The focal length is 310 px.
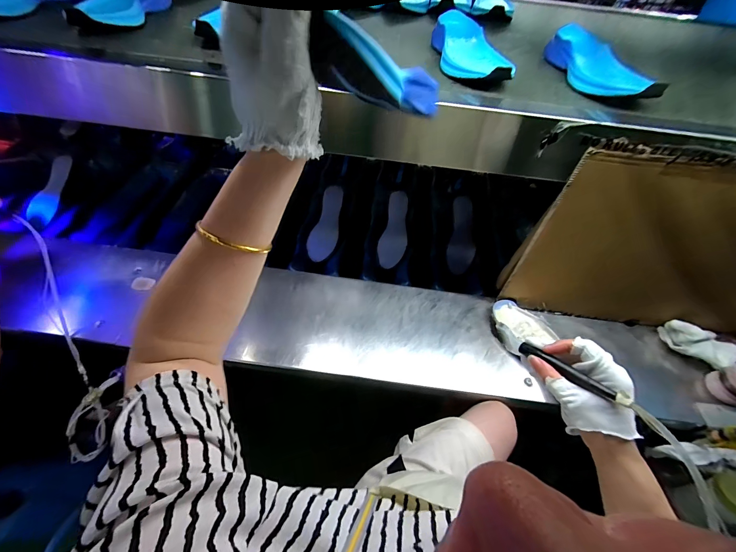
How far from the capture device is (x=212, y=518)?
0.516 ft

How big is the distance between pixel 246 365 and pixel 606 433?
0.565 metres

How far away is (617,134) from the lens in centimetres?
42.7

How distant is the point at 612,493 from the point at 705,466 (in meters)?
0.564

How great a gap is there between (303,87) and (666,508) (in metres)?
0.476

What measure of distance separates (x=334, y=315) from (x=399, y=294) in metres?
0.162

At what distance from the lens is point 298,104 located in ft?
0.647

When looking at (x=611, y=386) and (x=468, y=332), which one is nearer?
(x=611, y=386)

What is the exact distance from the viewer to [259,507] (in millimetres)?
175

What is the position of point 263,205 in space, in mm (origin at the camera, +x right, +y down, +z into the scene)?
(-82, -55, 242)

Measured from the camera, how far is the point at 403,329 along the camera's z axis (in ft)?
2.249

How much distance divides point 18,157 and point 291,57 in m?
1.458

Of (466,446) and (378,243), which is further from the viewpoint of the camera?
(378,243)

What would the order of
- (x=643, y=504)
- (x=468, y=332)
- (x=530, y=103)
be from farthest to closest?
1. (x=468, y=332)
2. (x=530, y=103)
3. (x=643, y=504)

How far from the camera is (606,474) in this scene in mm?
318

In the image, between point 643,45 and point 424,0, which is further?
point 643,45

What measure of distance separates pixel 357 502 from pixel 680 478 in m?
0.816

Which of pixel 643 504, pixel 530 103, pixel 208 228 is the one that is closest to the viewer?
pixel 208 228

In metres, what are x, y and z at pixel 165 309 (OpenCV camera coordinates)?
(-0.162, 0.027, 0.249)

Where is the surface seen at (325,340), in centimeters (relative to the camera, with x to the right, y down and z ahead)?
(-9.1, 13.7, 66.6)

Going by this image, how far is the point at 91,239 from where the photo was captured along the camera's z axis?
0.862 meters

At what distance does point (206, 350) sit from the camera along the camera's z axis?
269 millimetres

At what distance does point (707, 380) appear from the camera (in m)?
0.674
